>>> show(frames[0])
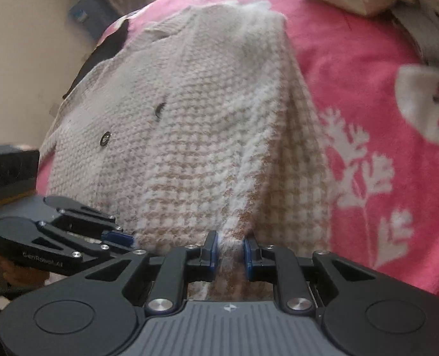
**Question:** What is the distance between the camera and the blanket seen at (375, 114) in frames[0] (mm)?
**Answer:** The blanket seen at (375, 114) in frames[0] sits about 179 mm away.

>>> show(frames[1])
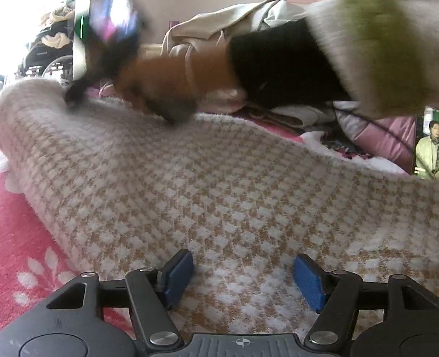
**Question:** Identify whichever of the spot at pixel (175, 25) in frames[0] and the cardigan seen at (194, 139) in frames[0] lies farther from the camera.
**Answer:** The spot at pixel (175, 25) in frames[0] is deeper.

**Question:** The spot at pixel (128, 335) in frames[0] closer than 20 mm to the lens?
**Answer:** no

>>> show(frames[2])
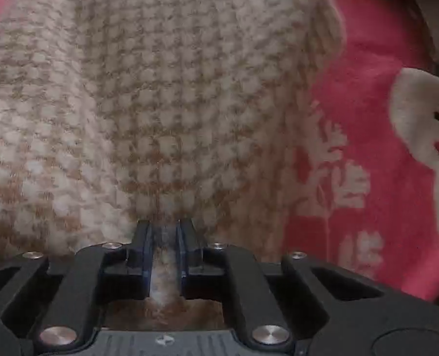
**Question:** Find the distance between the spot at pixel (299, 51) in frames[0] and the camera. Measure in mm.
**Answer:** About 260 mm from the camera.

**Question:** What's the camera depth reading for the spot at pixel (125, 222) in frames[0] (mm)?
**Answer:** Estimated at 247 mm.

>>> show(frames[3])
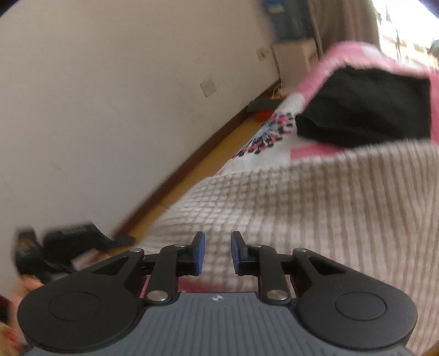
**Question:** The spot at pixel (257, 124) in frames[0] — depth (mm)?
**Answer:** The spot at pixel (257, 124) in frames[0] sits about 180 mm away.

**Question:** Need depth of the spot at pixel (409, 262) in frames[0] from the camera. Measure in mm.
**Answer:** Maybe 119 mm.

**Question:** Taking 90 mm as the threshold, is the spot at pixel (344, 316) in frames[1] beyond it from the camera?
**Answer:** no

